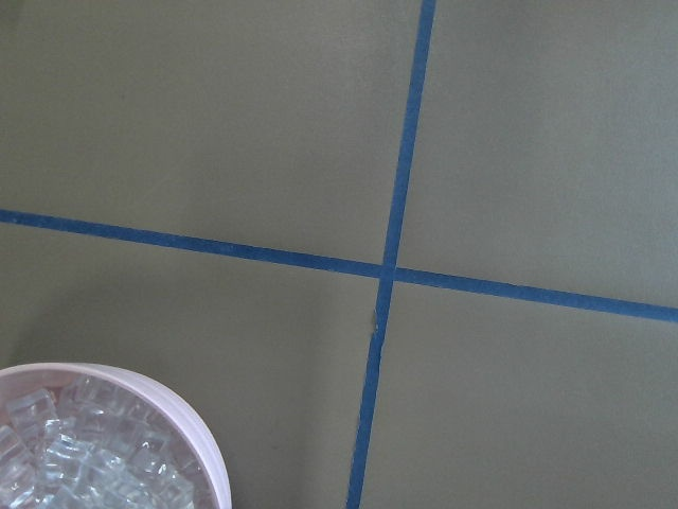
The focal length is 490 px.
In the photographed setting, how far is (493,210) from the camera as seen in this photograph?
356 mm

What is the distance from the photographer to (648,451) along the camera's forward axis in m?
0.345

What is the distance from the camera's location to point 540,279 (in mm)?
352

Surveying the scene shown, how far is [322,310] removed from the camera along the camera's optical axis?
1.185 ft

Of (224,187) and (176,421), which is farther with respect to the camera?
(224,187)

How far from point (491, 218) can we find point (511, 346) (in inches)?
3.65

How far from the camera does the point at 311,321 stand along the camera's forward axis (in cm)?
36.1

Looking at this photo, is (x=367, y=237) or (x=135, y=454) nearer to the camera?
(x=135, y=454)

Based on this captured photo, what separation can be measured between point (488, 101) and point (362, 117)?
92mm

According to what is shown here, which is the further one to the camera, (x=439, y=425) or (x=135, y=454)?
(x=439, y=425)

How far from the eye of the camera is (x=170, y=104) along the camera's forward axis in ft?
1.221

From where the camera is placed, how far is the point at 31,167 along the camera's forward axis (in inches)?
14.88

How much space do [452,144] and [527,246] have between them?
91 millimetres

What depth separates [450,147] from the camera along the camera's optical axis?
1.176ft

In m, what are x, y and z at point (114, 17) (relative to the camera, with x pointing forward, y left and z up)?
(0.377, 0.174, 0.182)

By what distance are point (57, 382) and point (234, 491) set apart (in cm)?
14.7

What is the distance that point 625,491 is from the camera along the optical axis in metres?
0.345

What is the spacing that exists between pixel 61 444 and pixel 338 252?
221 mm

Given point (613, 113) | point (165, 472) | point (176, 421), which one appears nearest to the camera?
point (176, 421)

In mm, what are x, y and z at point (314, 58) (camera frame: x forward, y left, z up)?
(366, 20, 145)

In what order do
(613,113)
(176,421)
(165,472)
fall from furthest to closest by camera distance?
1. (613,113)
2. (165,472)
3. (176,421)

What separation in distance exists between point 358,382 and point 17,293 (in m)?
0.270

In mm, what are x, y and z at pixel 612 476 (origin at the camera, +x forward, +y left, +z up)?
(346, -193, -159)
